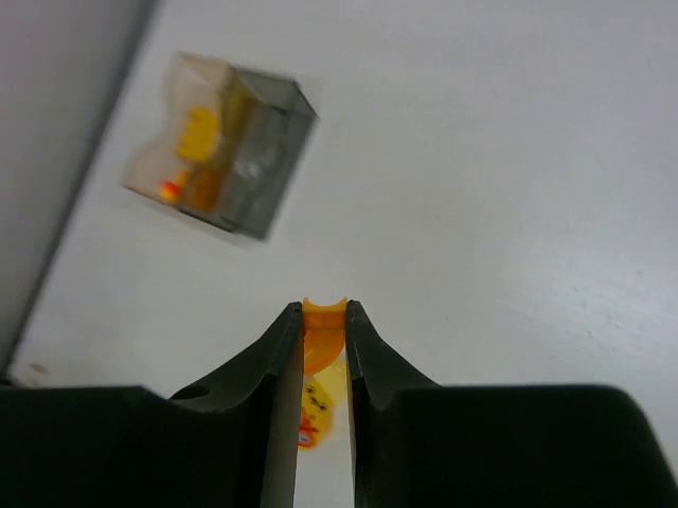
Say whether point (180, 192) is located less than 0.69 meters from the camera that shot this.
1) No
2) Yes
2
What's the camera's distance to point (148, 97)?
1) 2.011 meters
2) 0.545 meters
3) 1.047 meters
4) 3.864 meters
2
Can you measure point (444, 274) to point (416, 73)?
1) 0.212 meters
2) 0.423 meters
1
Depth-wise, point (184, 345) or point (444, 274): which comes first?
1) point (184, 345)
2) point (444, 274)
2
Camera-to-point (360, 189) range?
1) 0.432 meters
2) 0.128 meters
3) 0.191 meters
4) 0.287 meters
1
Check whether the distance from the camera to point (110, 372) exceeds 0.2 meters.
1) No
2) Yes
2
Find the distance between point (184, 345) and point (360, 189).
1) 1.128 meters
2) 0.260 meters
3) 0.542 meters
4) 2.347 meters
2
